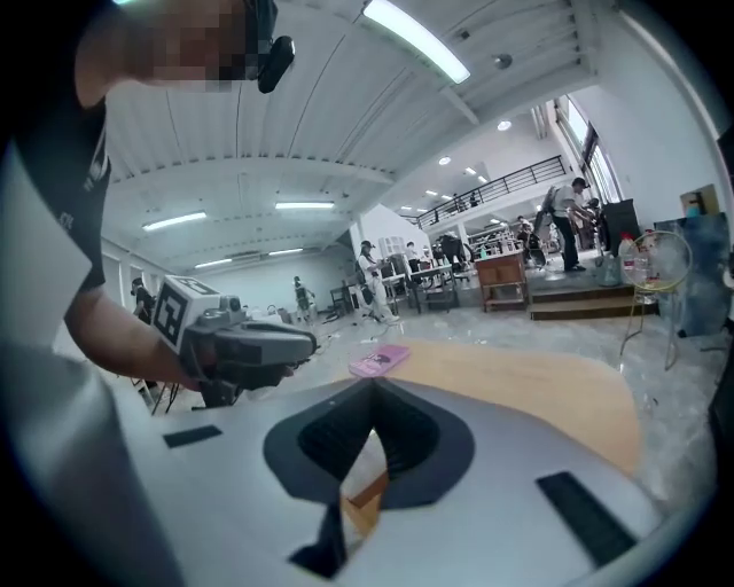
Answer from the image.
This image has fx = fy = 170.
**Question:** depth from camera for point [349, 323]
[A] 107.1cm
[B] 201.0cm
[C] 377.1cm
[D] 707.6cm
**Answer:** C

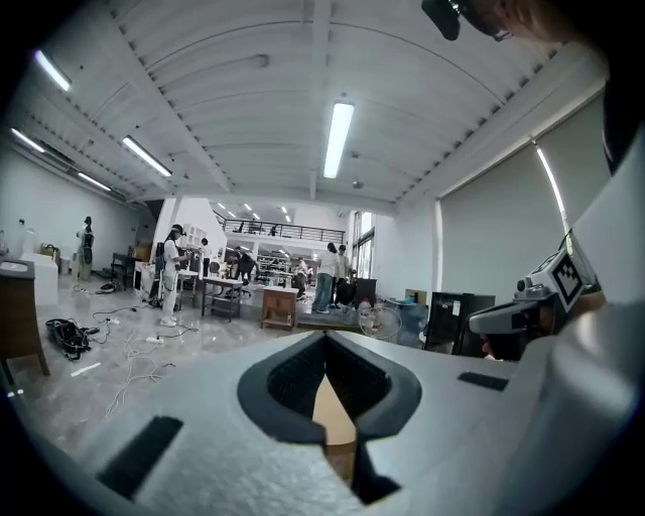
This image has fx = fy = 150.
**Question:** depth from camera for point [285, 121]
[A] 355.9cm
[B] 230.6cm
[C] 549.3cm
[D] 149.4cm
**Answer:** D

